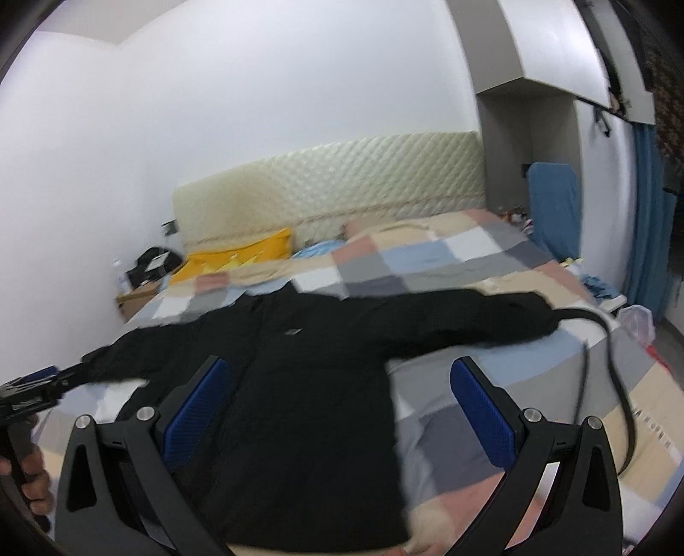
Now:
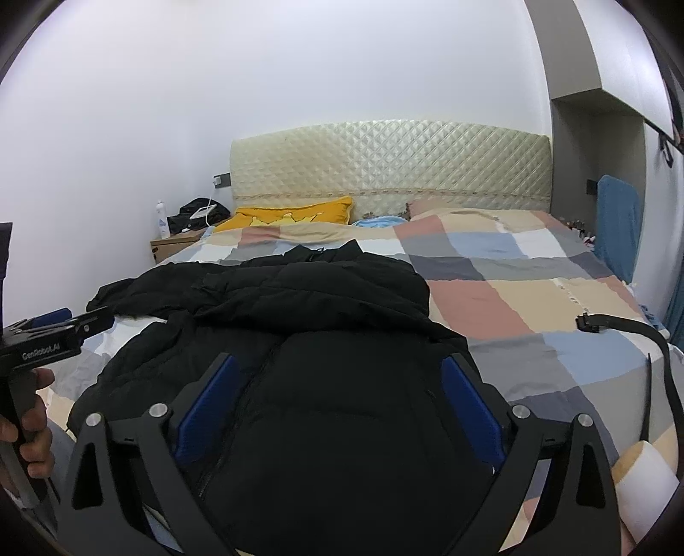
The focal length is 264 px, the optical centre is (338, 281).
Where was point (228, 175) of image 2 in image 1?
[175, 222]
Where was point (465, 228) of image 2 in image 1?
[397, 243]
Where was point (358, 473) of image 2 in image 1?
[300, 481]
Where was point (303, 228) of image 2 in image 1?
[247, 269]
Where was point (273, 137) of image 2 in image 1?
[210, 181]
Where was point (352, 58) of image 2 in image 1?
[275, 89]
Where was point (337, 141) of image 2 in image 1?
[270, 176]
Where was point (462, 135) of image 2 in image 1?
[387, 149]
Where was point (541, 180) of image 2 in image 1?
[473, 176]
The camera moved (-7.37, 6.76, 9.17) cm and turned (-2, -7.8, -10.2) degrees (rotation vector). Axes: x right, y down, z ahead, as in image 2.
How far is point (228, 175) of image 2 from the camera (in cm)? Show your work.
In image 1: (175, 222)
Lens distortion: too large to triangulate
Depth by eye ≈ 147.0 cm
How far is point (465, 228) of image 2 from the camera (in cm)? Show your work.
In image 1: (397, 243)
Lens distortion: too large to triangulate
Depth by eye ≈ 87.4 cm
